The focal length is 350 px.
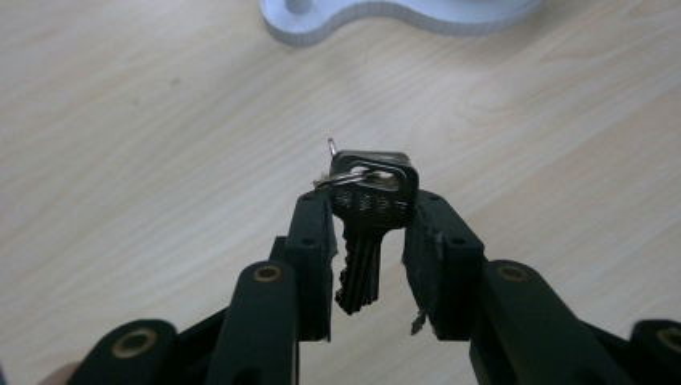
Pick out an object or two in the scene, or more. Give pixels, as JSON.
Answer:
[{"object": "ring", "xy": [342, 180]}]

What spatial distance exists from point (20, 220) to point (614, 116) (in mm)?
446

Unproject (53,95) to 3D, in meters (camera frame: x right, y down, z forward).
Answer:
(-0.222, -0.075, 0.267)

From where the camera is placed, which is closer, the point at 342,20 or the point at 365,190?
the point at 365,190

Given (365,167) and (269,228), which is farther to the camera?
(269,228)

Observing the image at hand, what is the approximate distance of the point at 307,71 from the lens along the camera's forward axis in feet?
0.878

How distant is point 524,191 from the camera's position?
0.820 ft

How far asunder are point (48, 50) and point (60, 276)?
17.9 cm

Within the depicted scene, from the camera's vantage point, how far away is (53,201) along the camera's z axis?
0.250m

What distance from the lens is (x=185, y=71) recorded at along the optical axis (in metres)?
0.269

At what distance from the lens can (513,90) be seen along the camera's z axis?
10.53 inches

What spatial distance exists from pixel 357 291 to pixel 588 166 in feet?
0.766

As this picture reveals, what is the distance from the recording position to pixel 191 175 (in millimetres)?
253

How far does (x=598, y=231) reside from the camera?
24.4 centimetres

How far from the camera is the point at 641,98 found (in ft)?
0.881

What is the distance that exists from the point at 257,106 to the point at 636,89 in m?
0.295

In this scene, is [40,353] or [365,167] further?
[40,353]

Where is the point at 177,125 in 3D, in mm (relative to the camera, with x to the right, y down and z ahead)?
(-123, -50, 261)
